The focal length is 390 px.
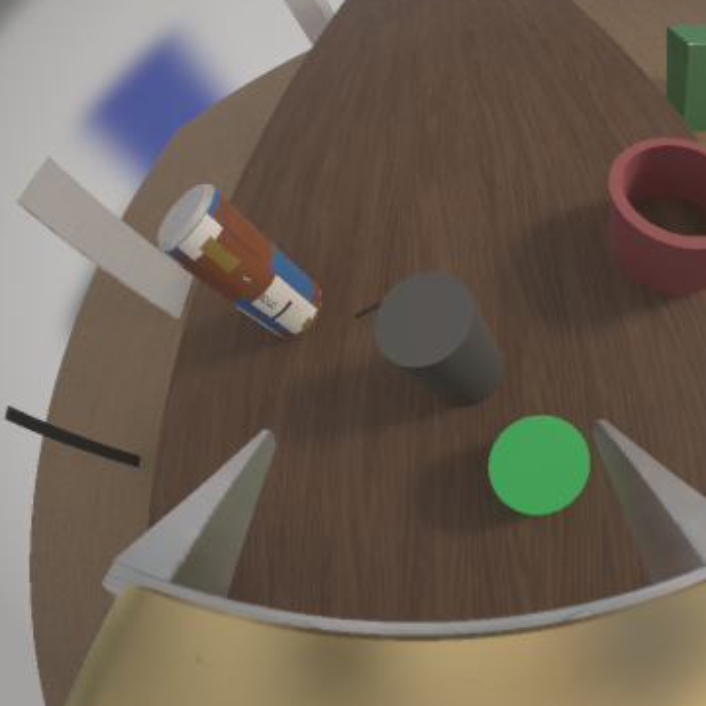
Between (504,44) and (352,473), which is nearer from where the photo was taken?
(352,473)

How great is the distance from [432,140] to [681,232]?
0.25 m

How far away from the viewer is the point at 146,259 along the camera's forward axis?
80.48 inches

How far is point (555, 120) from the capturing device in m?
0.26

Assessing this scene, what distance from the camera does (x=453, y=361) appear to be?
164 millimetres

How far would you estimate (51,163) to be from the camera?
1444mm

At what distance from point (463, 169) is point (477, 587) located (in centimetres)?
31.2

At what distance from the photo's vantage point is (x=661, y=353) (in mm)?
165

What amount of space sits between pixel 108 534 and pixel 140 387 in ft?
3.20

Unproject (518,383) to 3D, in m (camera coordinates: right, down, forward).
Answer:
(0.095, 0.019, 0.208)

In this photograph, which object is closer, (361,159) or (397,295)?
(397,295)

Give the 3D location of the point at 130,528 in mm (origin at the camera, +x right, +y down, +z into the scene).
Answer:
(-1309, 1021, 1833)

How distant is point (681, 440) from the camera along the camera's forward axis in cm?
14.5

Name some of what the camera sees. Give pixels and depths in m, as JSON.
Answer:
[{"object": "cylinder", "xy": [440, 338], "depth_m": 0.163}, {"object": "can", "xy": [238, 261], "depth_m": 0.237}]

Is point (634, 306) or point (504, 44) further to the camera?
point (504, 44)

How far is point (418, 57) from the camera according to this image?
0.42 metres

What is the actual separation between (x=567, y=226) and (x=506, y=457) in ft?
0.55

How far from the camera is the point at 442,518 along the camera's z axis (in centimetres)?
20.3
